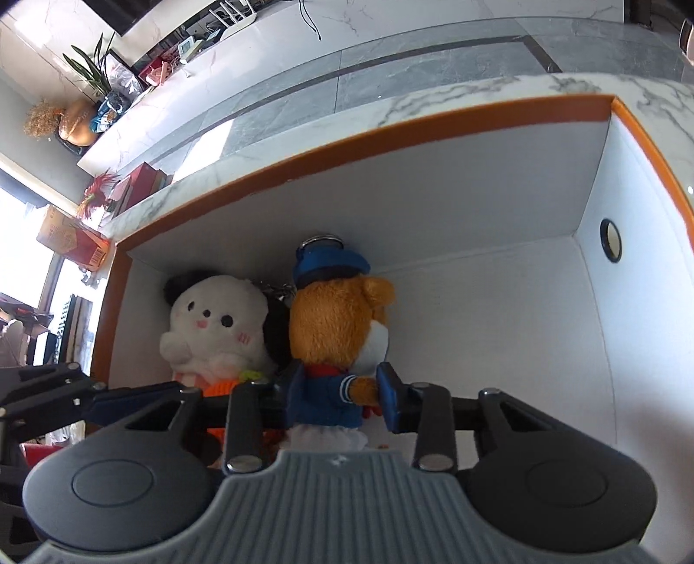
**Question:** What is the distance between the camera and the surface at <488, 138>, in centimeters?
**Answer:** The camera is 11.0cm from the surface at <488, 138>.

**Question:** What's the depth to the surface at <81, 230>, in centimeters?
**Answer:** 39.3cm or so.

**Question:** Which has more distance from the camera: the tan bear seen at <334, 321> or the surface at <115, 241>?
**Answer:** The surface at <115, 241> is more distant.

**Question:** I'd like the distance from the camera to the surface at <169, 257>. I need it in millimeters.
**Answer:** 192mm, roughly.

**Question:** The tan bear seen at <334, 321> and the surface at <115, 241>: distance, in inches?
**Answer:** Roughly 18.9in in a straight line.

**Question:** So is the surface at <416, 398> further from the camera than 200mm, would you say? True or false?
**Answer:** false

